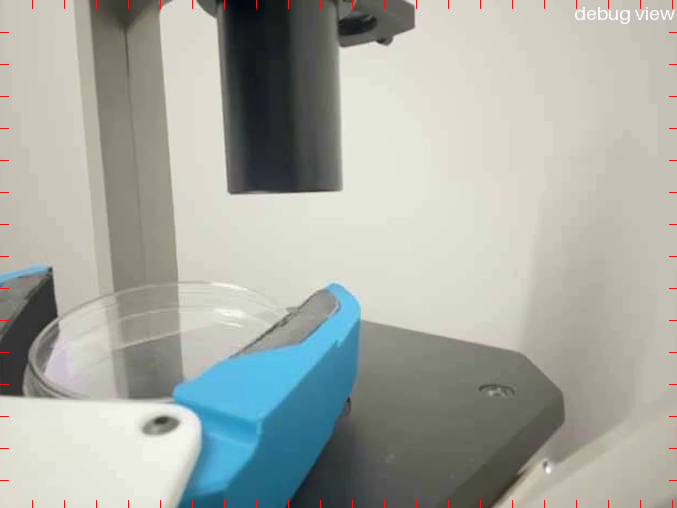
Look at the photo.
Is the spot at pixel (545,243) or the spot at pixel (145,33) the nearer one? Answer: Pretty sure it's the spot at pixel (145,33).
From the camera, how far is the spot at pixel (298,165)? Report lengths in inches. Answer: Approximately 6.2 in.
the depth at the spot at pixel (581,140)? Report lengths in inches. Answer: Somewhere near 11.6 in.
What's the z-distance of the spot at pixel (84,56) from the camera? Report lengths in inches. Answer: 9.7 in, roughly.
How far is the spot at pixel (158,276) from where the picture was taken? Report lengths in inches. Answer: That's 11.0 in.
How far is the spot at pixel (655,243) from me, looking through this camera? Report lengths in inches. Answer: Roughly 10.8 in from the viewpoint.
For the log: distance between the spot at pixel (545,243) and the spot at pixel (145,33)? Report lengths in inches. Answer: ~10.9 in
